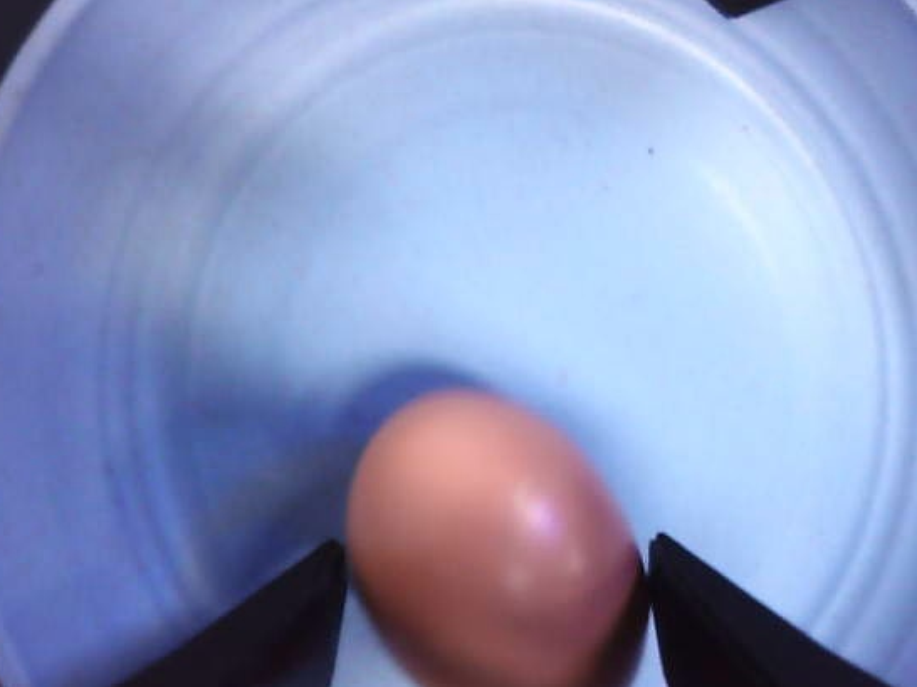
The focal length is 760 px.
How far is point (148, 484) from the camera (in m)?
0.134
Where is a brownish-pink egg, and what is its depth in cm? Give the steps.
Pixel: (496, 560)
Opposite edges: (383, 635), (608, 495)
Apparent span = sqrt((608 - 383)**2 + (635 - 495)**2) = 265 px
Real span ~ 4.1 cm
Depth = focal length * real span / apparent span = 760 * 4.1 / 265 = 11.8 cm
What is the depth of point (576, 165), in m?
0.163
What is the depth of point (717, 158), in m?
0.172
